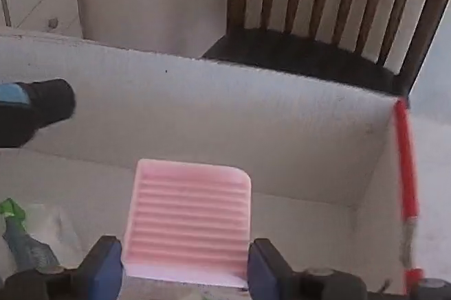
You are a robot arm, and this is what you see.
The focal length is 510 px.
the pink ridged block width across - 0.038 m
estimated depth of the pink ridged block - 0.155 m
